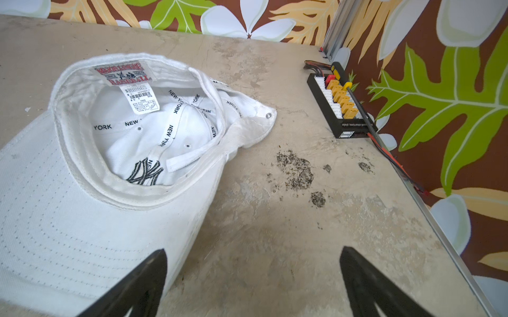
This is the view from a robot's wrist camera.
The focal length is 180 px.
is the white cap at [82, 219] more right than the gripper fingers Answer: nope
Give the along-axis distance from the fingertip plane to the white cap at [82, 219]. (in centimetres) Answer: 5.9 cm more.
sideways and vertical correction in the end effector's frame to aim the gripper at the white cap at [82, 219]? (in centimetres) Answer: Move the gripper 15.7 cm left and 3.2 cm down.
